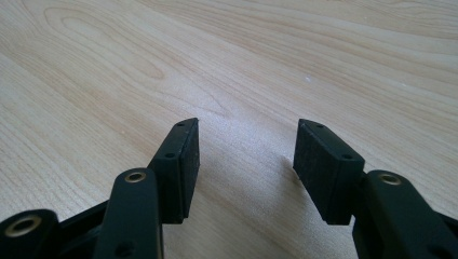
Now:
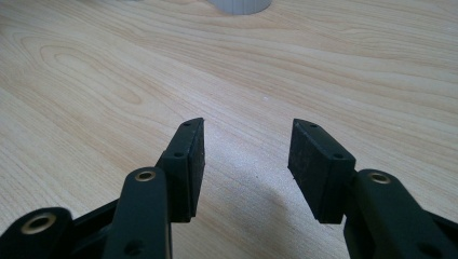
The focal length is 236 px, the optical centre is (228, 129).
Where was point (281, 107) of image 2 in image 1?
[326, 90]
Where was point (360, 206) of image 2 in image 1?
on the gripper
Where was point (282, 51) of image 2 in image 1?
[323, 25]
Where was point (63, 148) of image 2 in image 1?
[76, 126]
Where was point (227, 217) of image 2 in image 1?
[270, 215]
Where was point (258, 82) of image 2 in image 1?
[298, 60]
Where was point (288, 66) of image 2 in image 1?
[332, 43]
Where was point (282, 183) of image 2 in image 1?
hidden
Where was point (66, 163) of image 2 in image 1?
[80, 144]
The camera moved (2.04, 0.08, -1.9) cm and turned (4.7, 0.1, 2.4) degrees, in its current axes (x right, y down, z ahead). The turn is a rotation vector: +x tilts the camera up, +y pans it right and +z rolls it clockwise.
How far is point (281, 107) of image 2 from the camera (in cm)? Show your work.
In image 1: (326, 90)
Lens distortion: small
Without the rotation = (326, 90) rotated by (-4.7, -0.1, -2.4) degrees = (323, 106)
Parallax in x = 323 - 281 = 42 px
Pixels from centre = 323 - 228 = 95 px
Depth = (focal length * move right - pixels from centre * move ahead) / parallax = (236 * 2.04 - 95 * (-1.9)) / 42 = (481.44 - (-180.5)) / 42 = 661.94 / 42 = 15.8 cm
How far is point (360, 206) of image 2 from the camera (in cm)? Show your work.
In image 1: it moves with the camera, so can't triangulate
Estimated depth: about 6.2 cm
